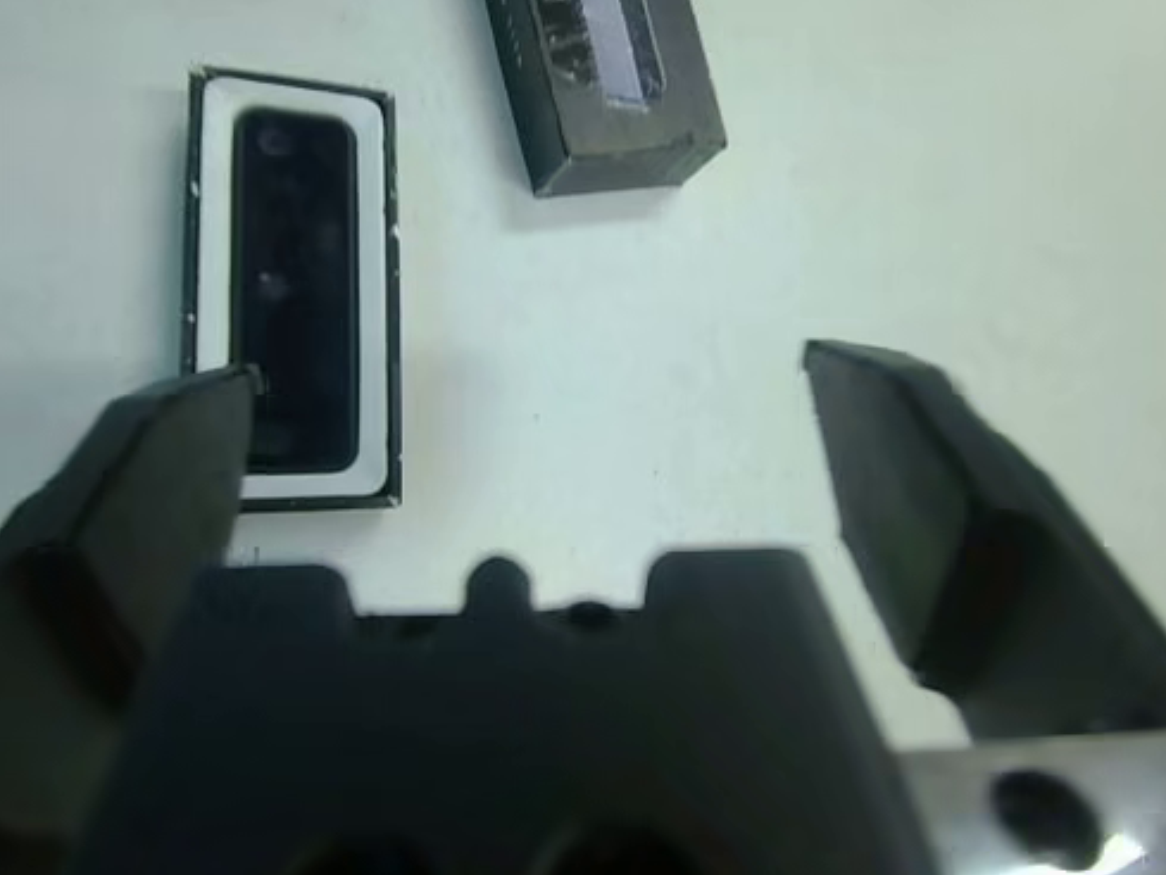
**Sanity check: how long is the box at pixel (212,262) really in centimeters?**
10.5 centimetres

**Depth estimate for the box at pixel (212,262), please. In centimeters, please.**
16.2 centimetres

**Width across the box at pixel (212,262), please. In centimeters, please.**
4.7 centimetres

